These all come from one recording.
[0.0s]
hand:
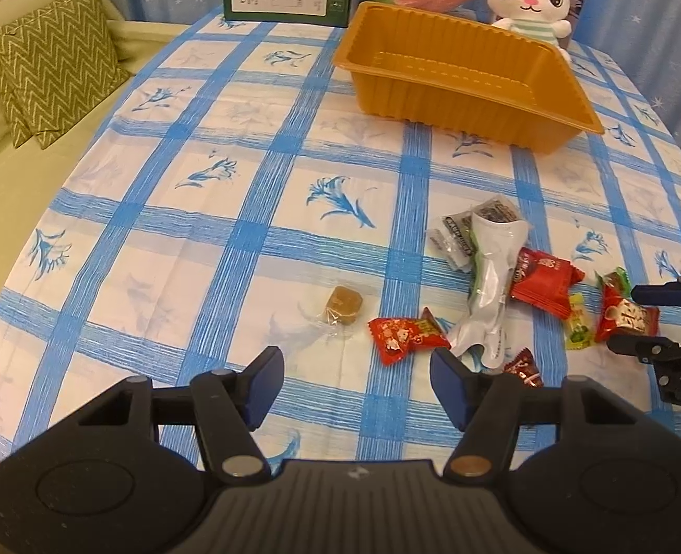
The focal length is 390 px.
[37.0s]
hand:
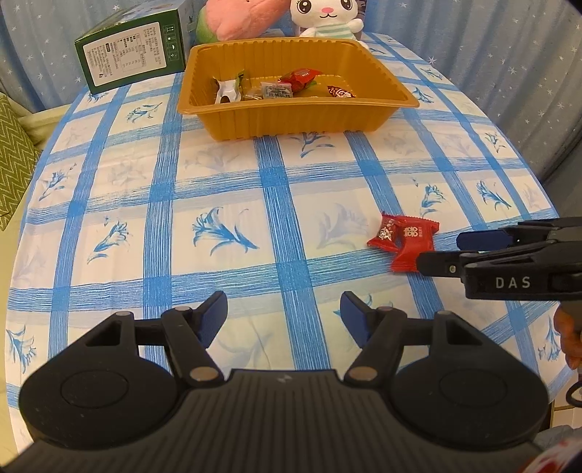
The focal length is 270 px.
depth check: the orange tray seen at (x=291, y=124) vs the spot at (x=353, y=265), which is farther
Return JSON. {"answer": "orange tray seen at (x=291, y=124)"}
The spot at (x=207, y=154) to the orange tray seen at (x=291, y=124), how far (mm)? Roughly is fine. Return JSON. {"answer_mm": 102}
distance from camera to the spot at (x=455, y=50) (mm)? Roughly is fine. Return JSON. {"answer_mm": 571}
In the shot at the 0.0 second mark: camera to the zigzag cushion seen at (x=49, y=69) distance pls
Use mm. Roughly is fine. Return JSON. {"answer_mm": 722}
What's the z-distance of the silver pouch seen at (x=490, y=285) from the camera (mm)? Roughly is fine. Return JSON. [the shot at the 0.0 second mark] {"answer_mm": 250}
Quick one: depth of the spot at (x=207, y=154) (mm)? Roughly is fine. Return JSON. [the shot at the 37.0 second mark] {"answer_mm": 299}
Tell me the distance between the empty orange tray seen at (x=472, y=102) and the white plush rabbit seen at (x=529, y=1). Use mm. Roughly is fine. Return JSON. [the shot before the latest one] {"answer_mm": 262}
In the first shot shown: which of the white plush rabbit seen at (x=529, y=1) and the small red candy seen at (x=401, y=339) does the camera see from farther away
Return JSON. {"answer": "white plush rabbit"}
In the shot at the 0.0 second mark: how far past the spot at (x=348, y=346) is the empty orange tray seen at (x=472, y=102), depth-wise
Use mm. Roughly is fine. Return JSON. {"answer_mm": 69}
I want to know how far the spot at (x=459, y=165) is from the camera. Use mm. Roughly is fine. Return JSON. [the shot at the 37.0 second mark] {"answer_mm": 316}
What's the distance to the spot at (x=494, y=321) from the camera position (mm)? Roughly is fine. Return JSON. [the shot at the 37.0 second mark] {"answer_mm": 205}
